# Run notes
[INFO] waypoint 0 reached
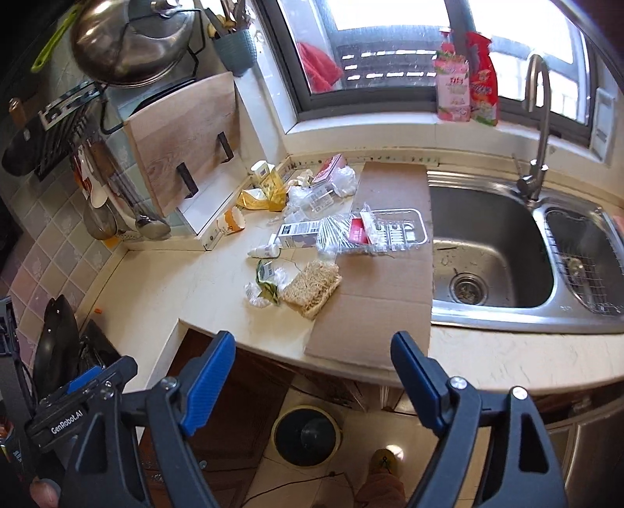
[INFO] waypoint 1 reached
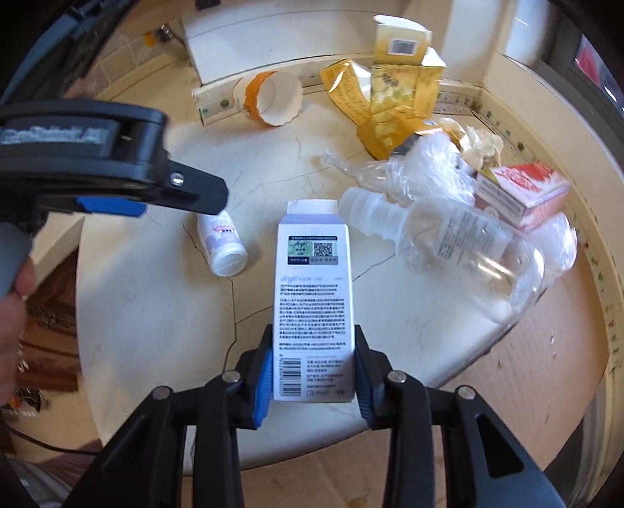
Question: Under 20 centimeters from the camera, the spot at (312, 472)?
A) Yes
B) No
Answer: A) Yes

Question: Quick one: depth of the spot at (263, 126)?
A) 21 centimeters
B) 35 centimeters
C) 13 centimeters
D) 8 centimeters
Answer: A) 21 centimeters

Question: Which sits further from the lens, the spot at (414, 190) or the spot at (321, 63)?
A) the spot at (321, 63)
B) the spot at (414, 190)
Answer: A) the spot at (321, 63)

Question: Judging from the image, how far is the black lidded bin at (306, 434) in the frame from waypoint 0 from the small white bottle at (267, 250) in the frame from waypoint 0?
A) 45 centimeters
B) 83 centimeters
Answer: B) 83 centimeters

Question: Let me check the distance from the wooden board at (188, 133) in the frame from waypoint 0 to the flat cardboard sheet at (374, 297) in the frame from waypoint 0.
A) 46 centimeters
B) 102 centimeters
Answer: A) 46 centimeters

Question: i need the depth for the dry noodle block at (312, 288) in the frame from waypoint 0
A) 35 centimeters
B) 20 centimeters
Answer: A) 35 centimeters

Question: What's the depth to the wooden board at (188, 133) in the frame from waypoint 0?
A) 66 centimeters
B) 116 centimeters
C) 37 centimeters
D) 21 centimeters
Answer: C) 37 centimeters

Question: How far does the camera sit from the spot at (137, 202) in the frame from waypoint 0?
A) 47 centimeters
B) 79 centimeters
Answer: A) 47 centimeters

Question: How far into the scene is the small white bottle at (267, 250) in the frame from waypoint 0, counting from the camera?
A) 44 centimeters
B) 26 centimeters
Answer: A) 44 centimeters

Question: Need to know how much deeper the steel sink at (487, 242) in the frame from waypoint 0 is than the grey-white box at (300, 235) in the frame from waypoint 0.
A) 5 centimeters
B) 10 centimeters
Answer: B) 10 centimeters

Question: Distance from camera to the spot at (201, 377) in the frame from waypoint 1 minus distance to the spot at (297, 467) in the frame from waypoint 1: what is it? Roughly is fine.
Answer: 3 centimeters

